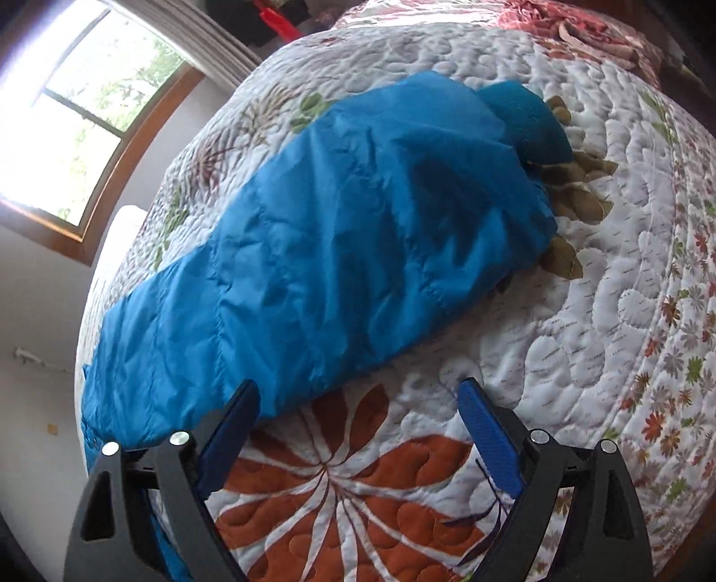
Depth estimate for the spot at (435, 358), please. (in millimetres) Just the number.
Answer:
119
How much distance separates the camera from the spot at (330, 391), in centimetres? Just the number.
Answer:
13.8
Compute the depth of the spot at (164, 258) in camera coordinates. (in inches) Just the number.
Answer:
10.4
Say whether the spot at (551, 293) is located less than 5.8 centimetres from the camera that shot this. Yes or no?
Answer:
no
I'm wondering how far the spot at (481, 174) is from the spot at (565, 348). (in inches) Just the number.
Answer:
3.1
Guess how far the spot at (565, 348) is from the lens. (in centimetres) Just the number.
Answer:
9.1
